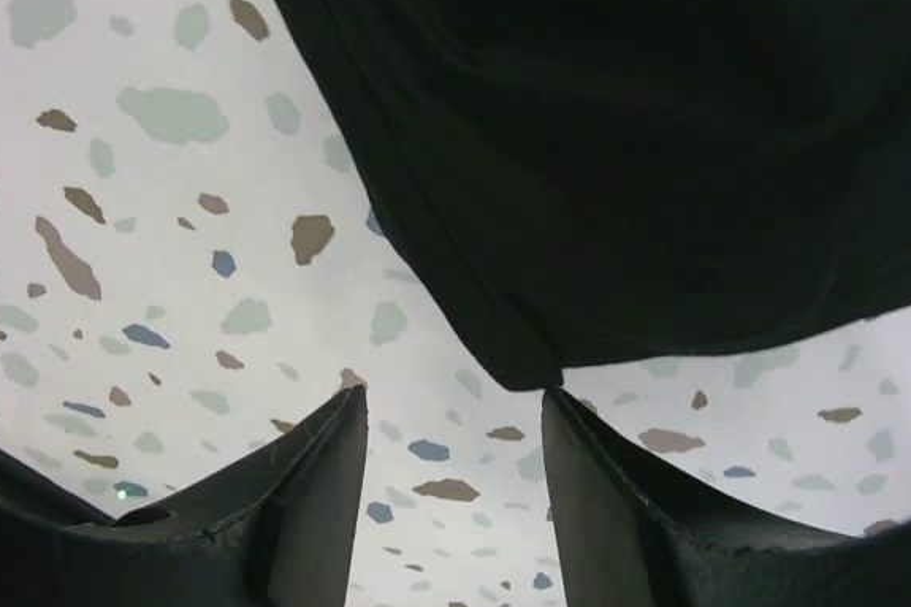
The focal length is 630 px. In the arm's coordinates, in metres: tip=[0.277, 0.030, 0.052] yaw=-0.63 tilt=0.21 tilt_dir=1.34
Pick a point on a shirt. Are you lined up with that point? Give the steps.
Shirt: pixel (636, 145)
Spot straight below the gripper: (465, 291)
Gap right in the picture ≈ 0.041 m
Gap up in the picture ≈ 0.049 m
Picture right, in the arm's axes = (cos(yaw), sin(yaw)) = (cos(-0.63), sin(-0.63)) = (0.808, -0.589)
Picture up, in the arm's axes = (-sin(yaw), cos(yaw)) = (0.589, 0.808)
Move = gap right × picture right + gap up × picture up = 0.041 × (0.808, -0.589) + 0.049 × (0.589, 0.808) = (0.062, 0.015) m
Goal = tip + move = (0.277, 0.030) + (0.062, 0.015) = (0.339, 0.045) m
Distance to move = √(0.062² + 0.015²) = 0.064 m
Lined up (within 0.02 m)? 0.064 ≥ 0.02, so no
